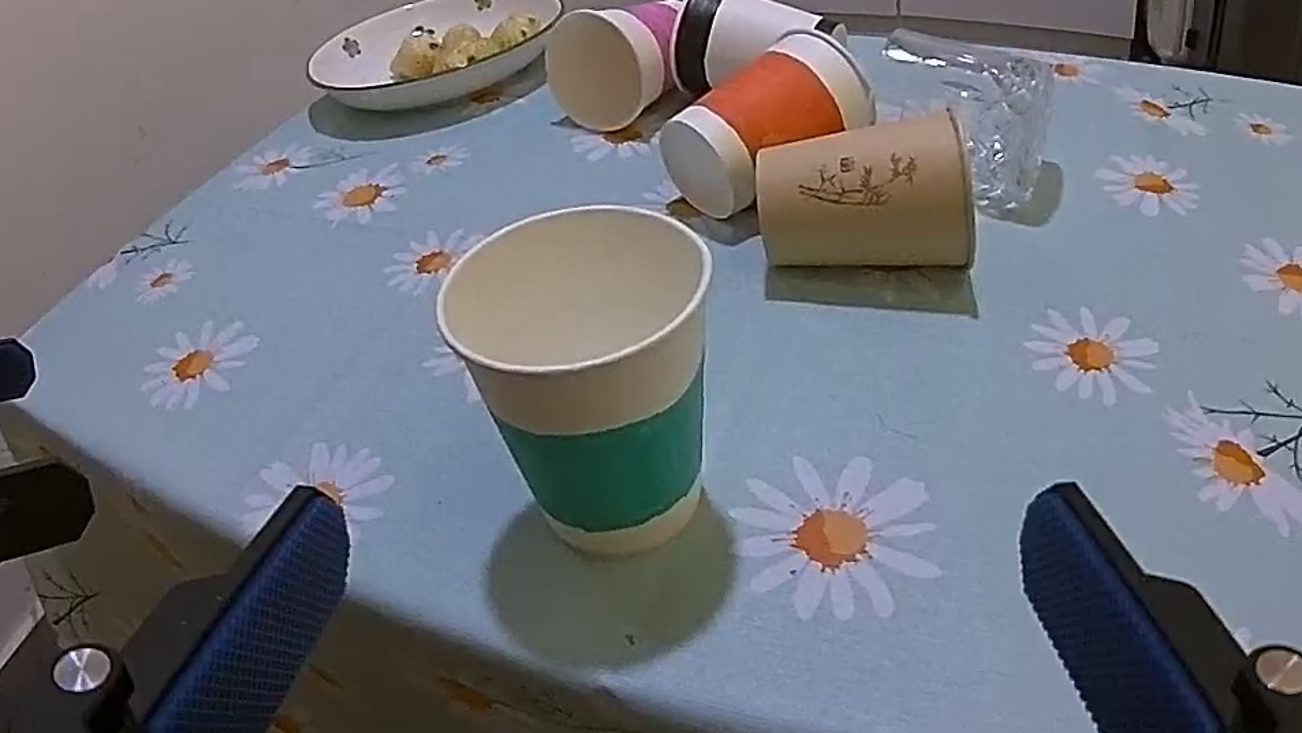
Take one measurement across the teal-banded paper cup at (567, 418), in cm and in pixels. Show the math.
True size ≈ 10.1 cm
Edge pixels: (562, 537), (578, 208)
Size in pixels = √((578 − 562)² + (537 − 208)²) = 329 px
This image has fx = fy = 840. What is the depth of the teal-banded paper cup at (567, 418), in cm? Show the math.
Distance = focal length × true size / size in pixels = 840 × 10.1 / 329 = 25.8 cm
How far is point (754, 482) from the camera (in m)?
0.28
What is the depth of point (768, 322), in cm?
34.4
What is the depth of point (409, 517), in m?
0.28
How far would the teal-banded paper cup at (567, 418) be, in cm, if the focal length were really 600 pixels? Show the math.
Distance = focal length × true size / size in pixels = 600 × 10.1 / 329 = 18.4 cm
